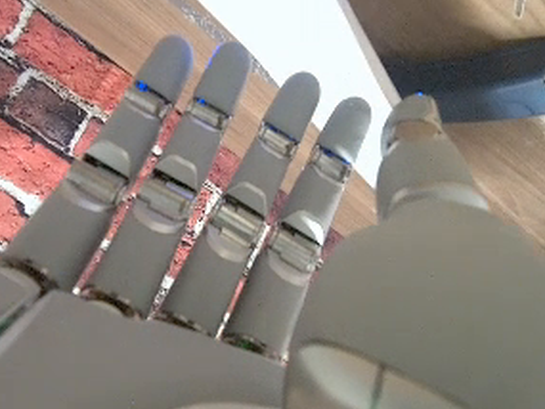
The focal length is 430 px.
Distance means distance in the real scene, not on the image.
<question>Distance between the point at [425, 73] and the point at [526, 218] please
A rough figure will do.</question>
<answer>148 millimetres</answer>
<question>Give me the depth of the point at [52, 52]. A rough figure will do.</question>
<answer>533 millimetres</answer>
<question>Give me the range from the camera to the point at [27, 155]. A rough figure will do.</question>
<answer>516 millimetres</answer>
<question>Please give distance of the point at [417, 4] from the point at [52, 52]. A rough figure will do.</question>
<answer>490 millimetres</answer>
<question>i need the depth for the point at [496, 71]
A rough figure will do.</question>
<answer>198 millimetres</answer>
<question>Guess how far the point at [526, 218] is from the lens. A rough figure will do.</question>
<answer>315 millimetres</answer>
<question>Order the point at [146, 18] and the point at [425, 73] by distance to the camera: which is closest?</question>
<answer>the point at [425, 73]</answer>
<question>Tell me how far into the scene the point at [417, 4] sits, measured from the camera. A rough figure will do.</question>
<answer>203 millimetres</answer>
